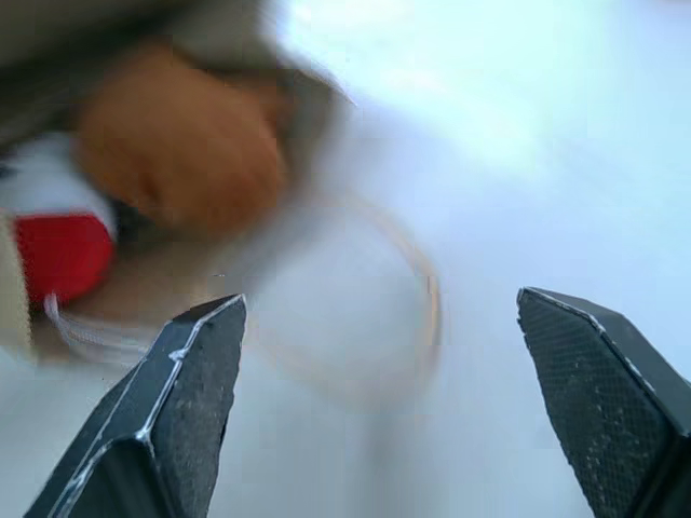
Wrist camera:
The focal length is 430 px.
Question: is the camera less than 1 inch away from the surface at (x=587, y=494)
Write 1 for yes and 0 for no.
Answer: 0

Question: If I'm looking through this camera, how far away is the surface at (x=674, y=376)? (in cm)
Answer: 6.3 centimeters.

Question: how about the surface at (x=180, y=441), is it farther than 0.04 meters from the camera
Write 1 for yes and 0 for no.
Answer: 1

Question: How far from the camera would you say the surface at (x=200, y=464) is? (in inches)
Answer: 2.7 inches.

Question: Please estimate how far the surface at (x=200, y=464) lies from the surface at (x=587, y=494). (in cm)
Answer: 6.7 centimeters.

